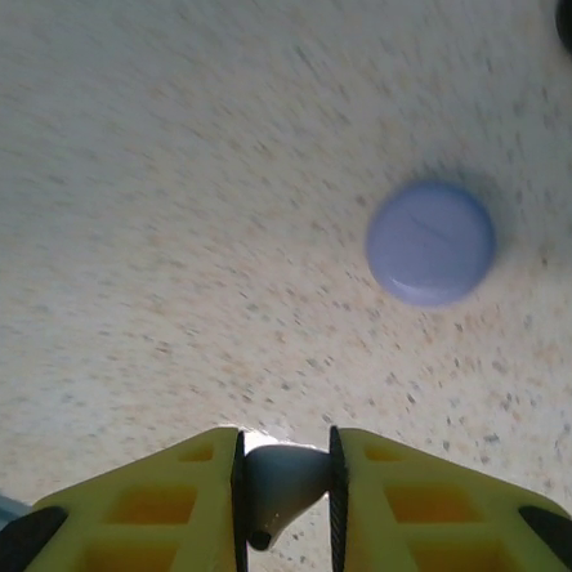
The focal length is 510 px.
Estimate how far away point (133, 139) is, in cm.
26.6
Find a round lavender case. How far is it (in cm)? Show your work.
Location: (433, 244)
Endpoints: (382, 204), (478, 284)
Span in the image = √((478 - 382)² + (284 - 204)²) = 125 px
Actual span ≈ 4.7 cm
Depth = focal length × actual span / span in the image = 510 × 4.7 / 125 = 19.2 cm
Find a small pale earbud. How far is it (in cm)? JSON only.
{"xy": [277, 492], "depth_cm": 8.1}
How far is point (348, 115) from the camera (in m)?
0.221
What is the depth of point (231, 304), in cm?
24.3
